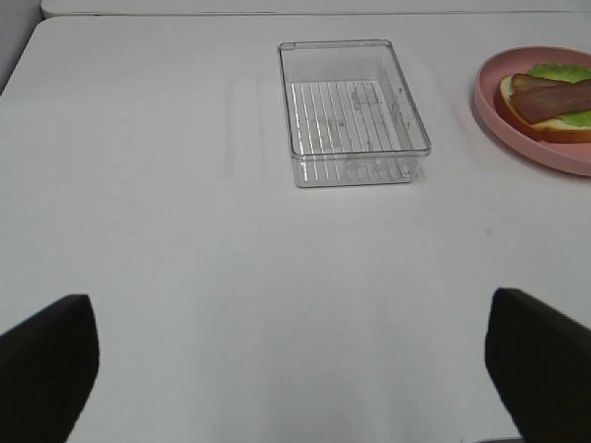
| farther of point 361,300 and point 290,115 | point 290,115 |
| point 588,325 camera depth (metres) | 0.399 |
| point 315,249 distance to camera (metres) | 0.437 |
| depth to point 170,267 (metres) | 0.421 |
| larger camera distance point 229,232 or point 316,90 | point 316,90 |
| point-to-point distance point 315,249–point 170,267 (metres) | 0.127 |
